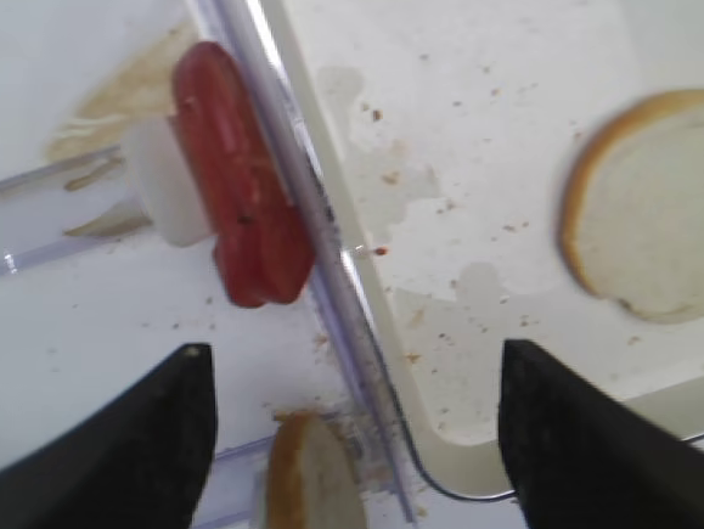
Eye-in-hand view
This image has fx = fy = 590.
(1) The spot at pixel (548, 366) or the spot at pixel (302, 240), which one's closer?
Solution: Weighing the spot at pixel (302, 240) against the spot at pixel (548, 366) for camera distance, the nearer is the spot at pixel (548, 366).
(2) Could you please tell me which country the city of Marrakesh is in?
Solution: Marrakesh is in Morocco.
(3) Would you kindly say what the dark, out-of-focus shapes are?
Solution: The gripper's fingers
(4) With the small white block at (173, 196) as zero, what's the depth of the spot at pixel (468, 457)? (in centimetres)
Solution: The spot at pixel (468, 457) sits deeper in the scene than the small white block at (173, 196), by 7.7 cm.
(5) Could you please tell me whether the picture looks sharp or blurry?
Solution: Somewhat blurry
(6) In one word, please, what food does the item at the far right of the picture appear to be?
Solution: Bread
